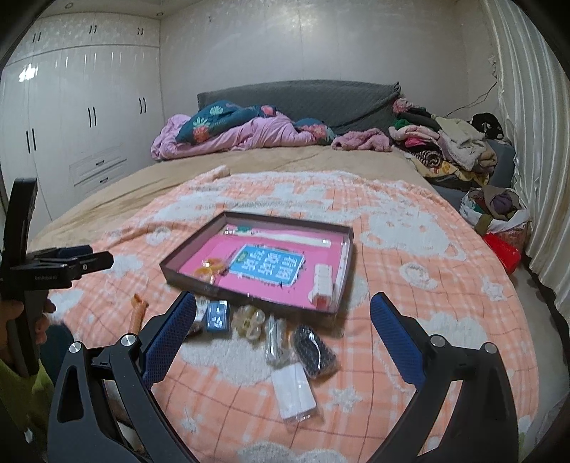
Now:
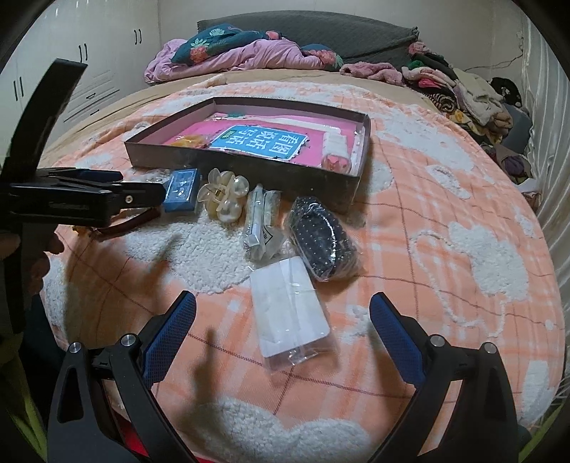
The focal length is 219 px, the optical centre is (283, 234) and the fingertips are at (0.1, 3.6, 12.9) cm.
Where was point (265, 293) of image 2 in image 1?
[281, 385]
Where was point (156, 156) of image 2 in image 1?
[191, 283]
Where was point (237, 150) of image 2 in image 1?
[251, 276]
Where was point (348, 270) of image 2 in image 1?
[330, 369]
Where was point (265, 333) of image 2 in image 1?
[282, 406]
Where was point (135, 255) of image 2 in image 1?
[191, 361]
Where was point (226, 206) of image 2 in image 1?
[251, 330]
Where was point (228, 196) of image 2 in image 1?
[252, 325]
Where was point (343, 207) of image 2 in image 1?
[328, 324]
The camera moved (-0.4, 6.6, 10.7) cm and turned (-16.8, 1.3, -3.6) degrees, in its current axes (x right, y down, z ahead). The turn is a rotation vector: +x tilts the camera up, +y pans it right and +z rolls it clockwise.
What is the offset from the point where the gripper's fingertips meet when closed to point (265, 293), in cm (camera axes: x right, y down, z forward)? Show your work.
Match in image 1: (281, 385)
Lens distortion: too large to triangulate
Depth by eye ≈ 13.5 cm
Right of the camera = (x - centre x) × depth / focal length = (265 - 283) × 13.5 / 219 = -1.1 cm
Down from the camera = (y - centre y) × depth / focal length = (293 - 234) × 13.5 / 219 = 3.6 cm
Offset = (right, down, depth) - fingertips = (-1.1, 3.6, 13.5) - (0.1, 3.6, 12.9) = (-1.2, 0.0, 0.6) cm
Between the fingers? maybe
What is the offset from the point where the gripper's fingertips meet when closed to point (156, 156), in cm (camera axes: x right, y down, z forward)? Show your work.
Match in image 1: (191, 283)
Lens distortion: too large to triangulate
Depth by eye ≈ 21.8 cm
Right of the camera ≈ -15.1 cm
Down from the camera ≈ -9.2 cm
Offset = (right, down, depth) - fingertips = (-15.1, -9.2, 21.8) - (0.1, 3.6, 12.9) = (-15.2, -12.8, 8.9) cm
Between the fingers? no
